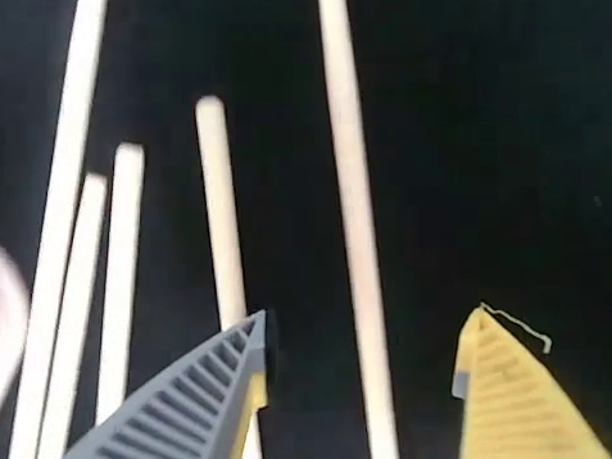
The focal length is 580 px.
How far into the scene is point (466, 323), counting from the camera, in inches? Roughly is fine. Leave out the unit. 5
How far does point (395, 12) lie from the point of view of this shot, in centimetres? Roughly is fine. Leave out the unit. 12
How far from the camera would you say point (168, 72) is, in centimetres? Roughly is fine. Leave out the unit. 13
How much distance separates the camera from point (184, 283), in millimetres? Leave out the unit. 135
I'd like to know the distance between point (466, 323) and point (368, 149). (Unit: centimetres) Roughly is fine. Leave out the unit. 4
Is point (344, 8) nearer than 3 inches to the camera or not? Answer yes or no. no
